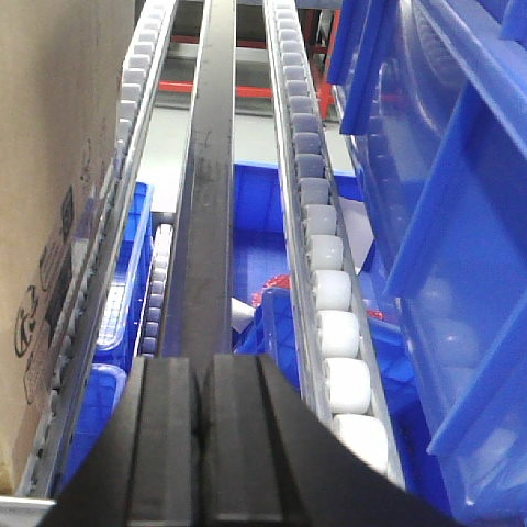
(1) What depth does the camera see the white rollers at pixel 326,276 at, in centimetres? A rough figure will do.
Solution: Estimated at 37 centimetres.
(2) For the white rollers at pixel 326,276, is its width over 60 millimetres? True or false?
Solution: False.
